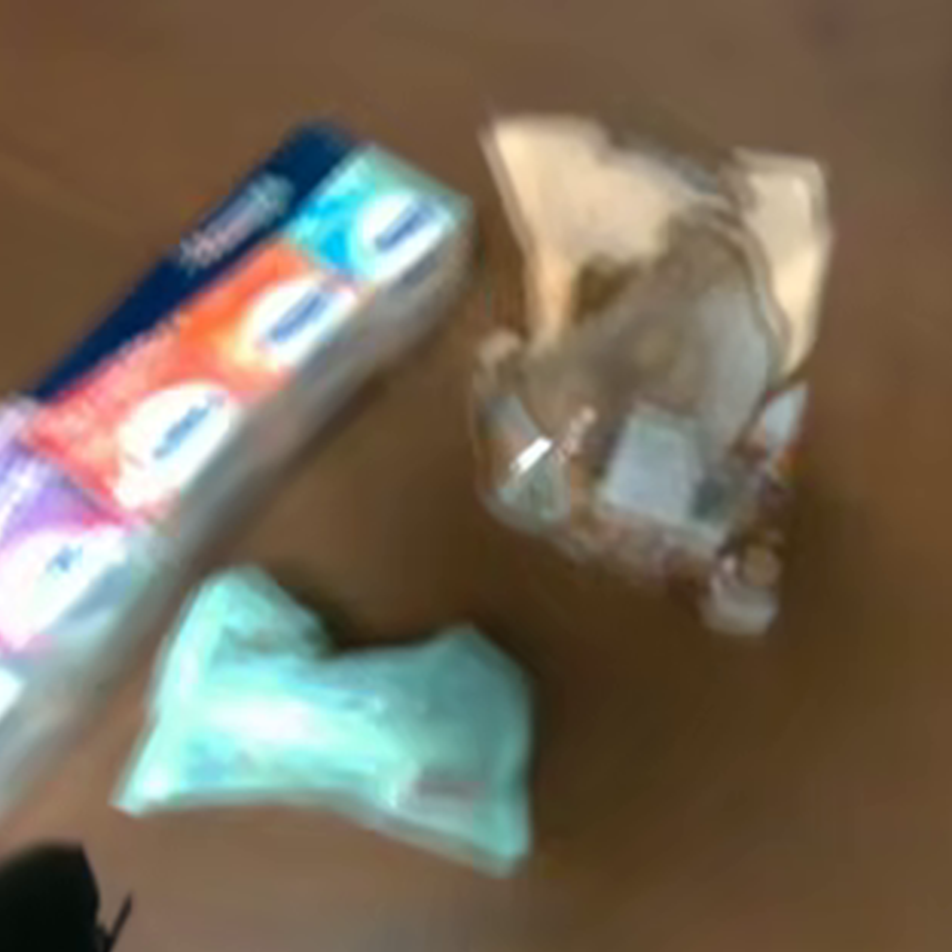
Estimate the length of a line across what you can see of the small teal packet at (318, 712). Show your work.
True size ≈ 12.1 cm
Endpoints: (156, 686), (530, 747)
Size in the image = √((530 − 156)² + (747 − 686)²) = 379 px
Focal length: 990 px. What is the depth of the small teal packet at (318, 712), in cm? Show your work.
Distance = focal length × true size / size in the image = 990 × 12.1 / 379 = 31.6 cm
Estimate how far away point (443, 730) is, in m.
0.305
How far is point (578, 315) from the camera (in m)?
0.391
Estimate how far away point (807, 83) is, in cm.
47.6
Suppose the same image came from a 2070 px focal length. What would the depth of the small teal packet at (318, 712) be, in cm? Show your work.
Distance = focal length × true size / size in the image = 2070 × 12.1 / 379 = 66.1 cm
